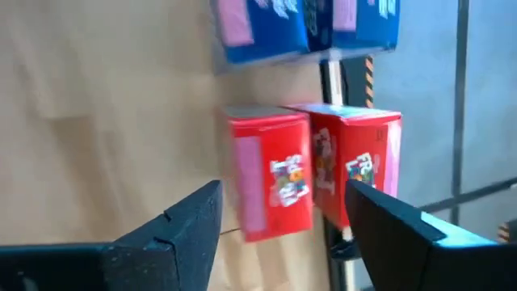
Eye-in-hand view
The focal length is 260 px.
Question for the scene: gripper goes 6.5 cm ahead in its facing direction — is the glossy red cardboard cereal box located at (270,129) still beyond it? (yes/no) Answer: No
